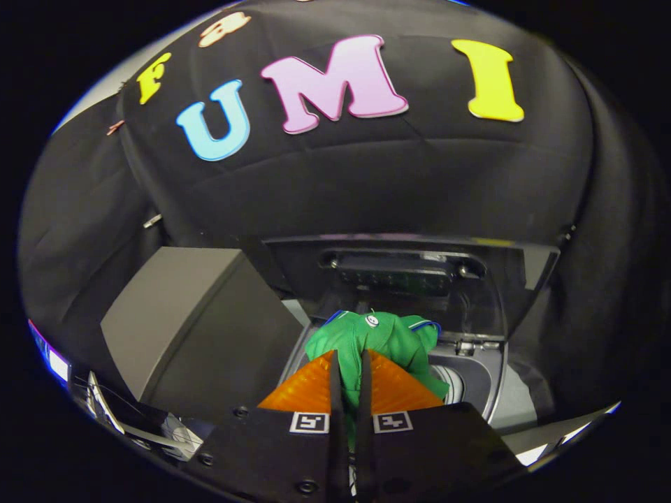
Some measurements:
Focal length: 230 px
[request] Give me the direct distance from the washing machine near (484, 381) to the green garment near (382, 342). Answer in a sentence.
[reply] The direct distance between the washing machine near (484, 381) and the green garment near (382, 342) works out to 275mm.
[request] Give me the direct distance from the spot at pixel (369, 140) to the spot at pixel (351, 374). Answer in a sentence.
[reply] The direct distance between the spot at pixel (369, 140) and the spot at pixel (351, 374) works out to 616mm.
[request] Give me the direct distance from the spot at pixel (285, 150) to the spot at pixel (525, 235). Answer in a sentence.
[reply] The direct distance between the spot at pixel (285, 150) and the spot at pixel (525, 235) works out to 870mm.
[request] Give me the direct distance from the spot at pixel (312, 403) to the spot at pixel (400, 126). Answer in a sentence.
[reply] The direct distance between the spot at pixel (312, 403) and the spot at pixel (400, 126) works out to 639mm.
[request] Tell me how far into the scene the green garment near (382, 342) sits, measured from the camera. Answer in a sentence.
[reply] The green garment near (382, 342) sits 137mm from the camera.
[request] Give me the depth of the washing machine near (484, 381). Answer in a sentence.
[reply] The estimated depth of the washing machine near (484, 381) from the camera is 243mm.
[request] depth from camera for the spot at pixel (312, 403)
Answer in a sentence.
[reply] The distance from the camera to the spot at pixel (312, 403) is 75mm.
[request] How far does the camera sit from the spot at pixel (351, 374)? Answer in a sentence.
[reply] The depth of the spot at pixel (351, 374) is 110mm.
